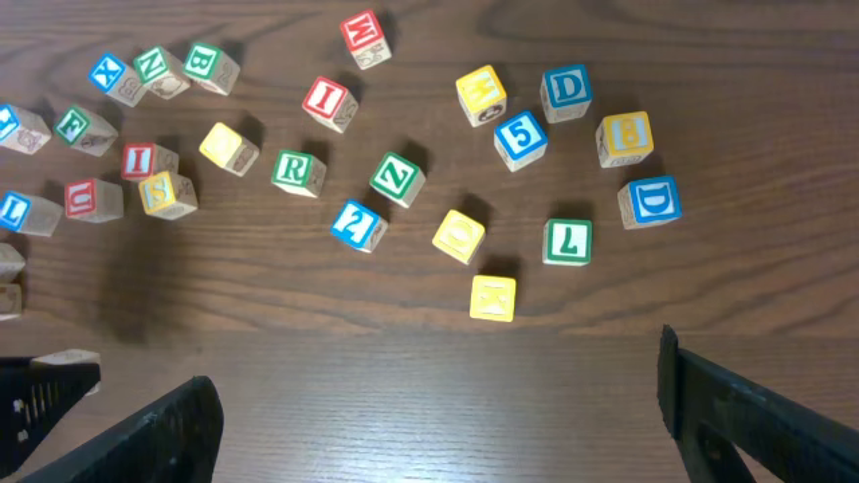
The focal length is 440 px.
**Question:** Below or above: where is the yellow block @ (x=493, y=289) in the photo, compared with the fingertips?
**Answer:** The yellow block @ (x=493, y=289) appears above the fingertips in the photo.

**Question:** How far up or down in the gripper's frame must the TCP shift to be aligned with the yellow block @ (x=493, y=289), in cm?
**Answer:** For the arm to point straight at the yellow block @ (x=493, y=289), its up/down shift in gripper coordinates is 9.0 centimetres down.

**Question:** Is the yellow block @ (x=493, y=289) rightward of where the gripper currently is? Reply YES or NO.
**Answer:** YES

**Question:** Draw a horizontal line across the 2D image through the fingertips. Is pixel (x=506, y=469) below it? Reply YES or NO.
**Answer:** YES.

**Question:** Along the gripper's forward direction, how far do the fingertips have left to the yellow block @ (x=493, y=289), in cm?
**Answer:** Along the tool axis, the yellow block @ (x=493, y=289) sits beyond the tool tip by 19.6 centimetres.

